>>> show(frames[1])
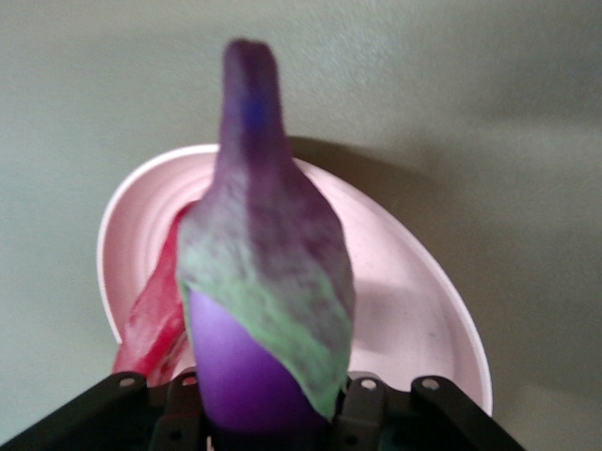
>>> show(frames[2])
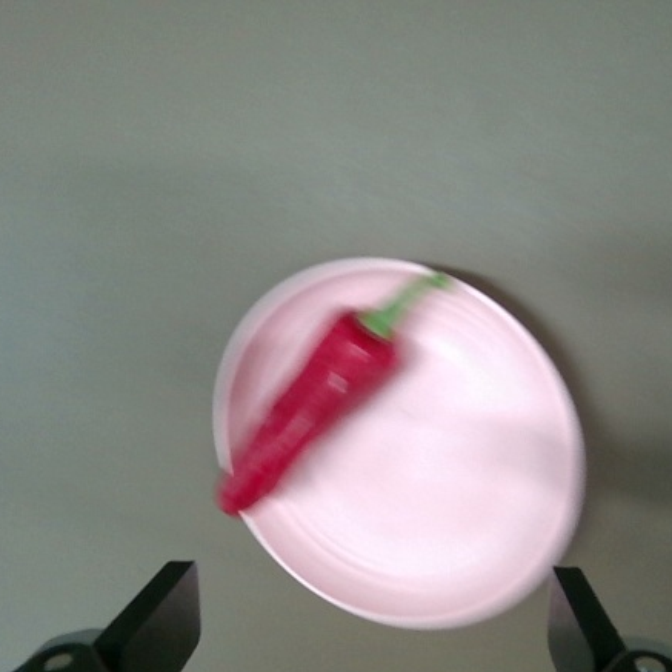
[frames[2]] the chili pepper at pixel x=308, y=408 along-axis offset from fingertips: 0.14 m
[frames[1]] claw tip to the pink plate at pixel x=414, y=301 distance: 0.07 m
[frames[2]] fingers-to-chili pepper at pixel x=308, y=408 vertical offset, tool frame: Up: 0.03 m
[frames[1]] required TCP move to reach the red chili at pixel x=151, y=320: Left: 0.05 m, up: 0.02 m, back: 0.01 m
